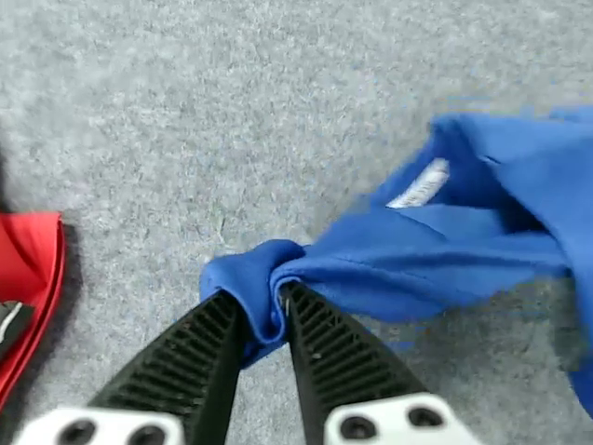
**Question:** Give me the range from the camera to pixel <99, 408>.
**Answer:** 7.7 cm

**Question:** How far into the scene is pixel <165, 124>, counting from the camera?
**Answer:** 26.3 cm

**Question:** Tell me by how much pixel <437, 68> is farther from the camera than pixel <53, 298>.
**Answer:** 4.9 cm

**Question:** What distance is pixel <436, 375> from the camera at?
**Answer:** 24.9 cm

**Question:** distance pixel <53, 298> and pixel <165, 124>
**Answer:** 12.1 cm

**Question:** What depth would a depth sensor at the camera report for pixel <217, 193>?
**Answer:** 25.7 cm

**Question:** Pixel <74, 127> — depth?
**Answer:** 25.8 cm

